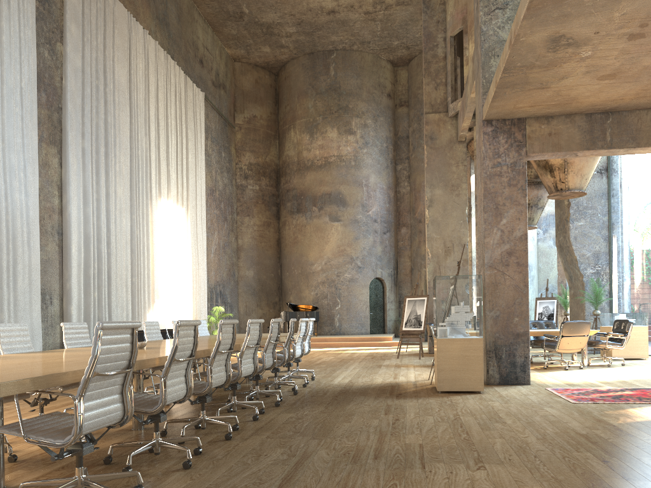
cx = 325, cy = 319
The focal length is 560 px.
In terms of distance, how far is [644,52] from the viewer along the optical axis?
6.09 metres

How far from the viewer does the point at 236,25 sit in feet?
65.5

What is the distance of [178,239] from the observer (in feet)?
54.3

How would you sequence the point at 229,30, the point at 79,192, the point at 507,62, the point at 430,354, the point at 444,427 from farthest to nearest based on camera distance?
the point at 229,30 → the point at 430,354 → the point at 79,192 → the point at 507,62 → the point at 444,427

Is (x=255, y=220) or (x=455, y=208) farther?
(x=255, y=220)

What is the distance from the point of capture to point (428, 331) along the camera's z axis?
11.2 m

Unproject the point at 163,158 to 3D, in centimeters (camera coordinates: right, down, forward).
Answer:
(-454, -452, 1566)

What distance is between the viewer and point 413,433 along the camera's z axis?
192 inches

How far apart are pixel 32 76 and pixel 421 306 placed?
30.6 ft

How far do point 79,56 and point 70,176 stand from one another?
2624 millimetres

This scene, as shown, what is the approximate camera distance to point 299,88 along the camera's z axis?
2247 cm

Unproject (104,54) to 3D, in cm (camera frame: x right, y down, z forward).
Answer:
(-501, -601, 1268)

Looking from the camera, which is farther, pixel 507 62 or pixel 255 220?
pixel 255 220

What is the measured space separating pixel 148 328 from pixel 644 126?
24.3 feet

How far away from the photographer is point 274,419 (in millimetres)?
5688

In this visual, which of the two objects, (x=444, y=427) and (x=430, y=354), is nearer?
(x=444, y=427)

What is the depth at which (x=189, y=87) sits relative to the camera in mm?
17580

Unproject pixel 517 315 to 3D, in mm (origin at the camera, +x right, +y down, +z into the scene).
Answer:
(2768, -58, 8069)

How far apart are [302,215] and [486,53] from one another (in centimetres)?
1471

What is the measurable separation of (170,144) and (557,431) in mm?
14170

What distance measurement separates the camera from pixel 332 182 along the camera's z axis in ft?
72.1

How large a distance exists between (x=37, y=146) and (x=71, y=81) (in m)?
1.96

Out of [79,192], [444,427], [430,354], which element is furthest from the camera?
[430,354]
